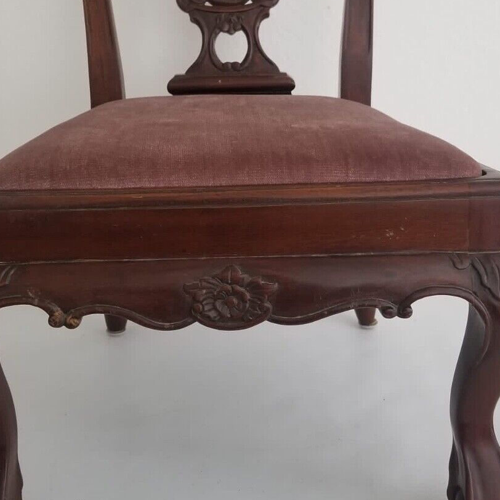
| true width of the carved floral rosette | 5.2 centimeters |
